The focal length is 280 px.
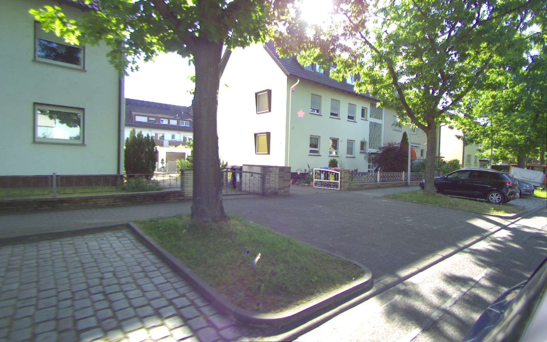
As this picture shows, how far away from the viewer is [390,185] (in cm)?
1660

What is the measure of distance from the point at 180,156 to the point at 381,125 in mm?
21122

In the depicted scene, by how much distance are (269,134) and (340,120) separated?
235 inches

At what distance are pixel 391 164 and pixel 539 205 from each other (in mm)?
7976

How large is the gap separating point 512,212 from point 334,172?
7.06m

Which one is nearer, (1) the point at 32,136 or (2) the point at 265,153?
(1) the point at 32,136

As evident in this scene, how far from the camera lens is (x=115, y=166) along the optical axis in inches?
469

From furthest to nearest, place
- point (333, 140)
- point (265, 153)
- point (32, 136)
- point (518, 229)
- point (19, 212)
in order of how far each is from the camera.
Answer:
point (333, 140), point (265, 153), point (32, 136), point (518, 229), point (19, 212)

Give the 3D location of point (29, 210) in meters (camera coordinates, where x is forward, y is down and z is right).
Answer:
(6.37, 0.92, -5.42)

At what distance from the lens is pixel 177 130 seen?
54.0 metres

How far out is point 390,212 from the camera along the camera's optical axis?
867cm

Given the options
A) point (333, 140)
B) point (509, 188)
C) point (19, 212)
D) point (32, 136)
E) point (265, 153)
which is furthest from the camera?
point (333, 140)

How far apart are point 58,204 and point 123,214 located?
1673mm

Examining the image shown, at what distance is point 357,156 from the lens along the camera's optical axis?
75.2 ft

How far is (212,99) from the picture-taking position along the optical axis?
17.9 feet

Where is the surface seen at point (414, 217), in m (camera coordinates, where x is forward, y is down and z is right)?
(8.11, 1.35, 4.14)

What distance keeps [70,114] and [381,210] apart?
12054 millimetres

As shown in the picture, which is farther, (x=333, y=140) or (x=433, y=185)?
(x=333, y=140)

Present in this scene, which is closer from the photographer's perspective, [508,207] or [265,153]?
[508,207]

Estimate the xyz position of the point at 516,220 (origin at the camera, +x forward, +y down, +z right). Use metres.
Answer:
(8.67, 1.55, 7.56)

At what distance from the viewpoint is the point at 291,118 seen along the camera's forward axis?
18.1m

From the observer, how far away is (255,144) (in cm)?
2058

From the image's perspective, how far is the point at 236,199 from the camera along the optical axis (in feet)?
31.8
